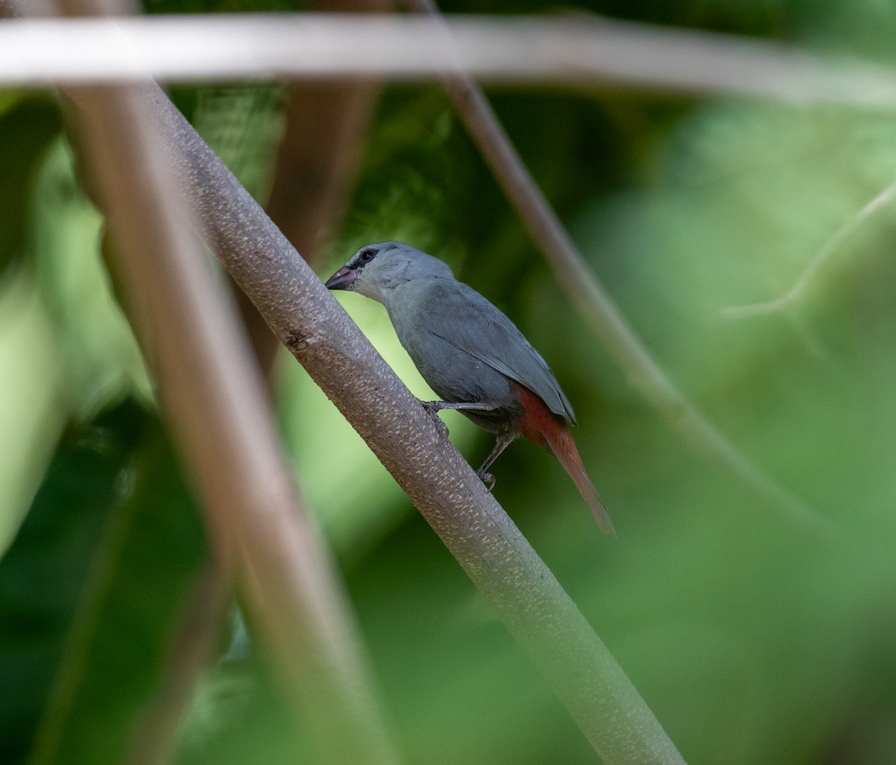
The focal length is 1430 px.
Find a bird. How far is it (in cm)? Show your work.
Pixel: (470, 357)
Endpoints: (363, 246), (613, 531)
Apparent size = √((613 − 363)² + (531 − 246)²) = 379 px
True size ≈ 10.0 cm
Depth = focal length × true size ÷ apparent size = 1430 × 10.0 ÷ 379 = 37.7 cm
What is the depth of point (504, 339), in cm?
37.4
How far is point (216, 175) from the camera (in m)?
0.286
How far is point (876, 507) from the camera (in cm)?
20.0
